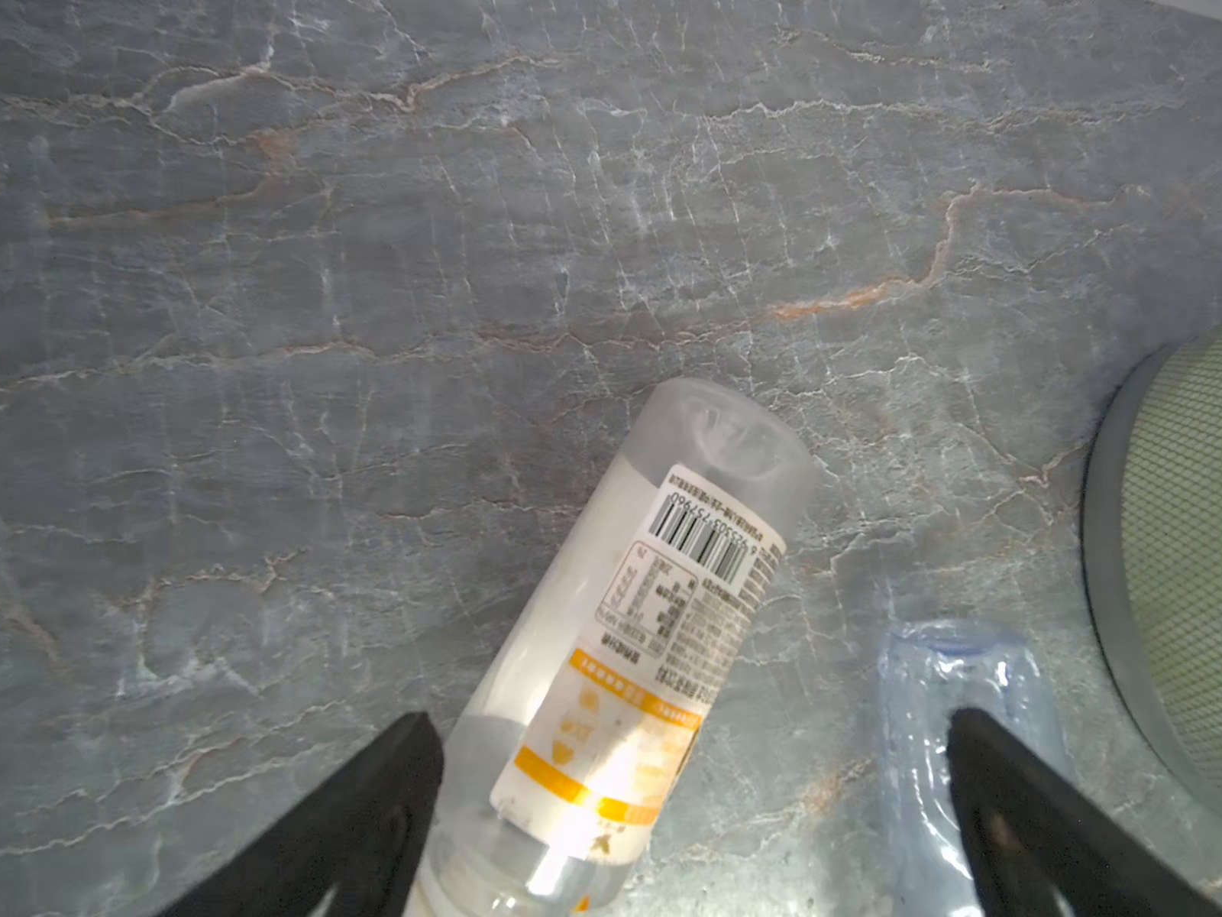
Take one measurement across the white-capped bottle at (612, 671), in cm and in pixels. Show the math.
Physical size ≈ 5.3 cm
Opposite edges: (515, 625), (705, 715)
Size in pixels = √((705 − 515)² + (715 − 625)²) = 210 px
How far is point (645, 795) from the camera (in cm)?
12.4
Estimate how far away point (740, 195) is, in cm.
21.2
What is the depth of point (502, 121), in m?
0.196
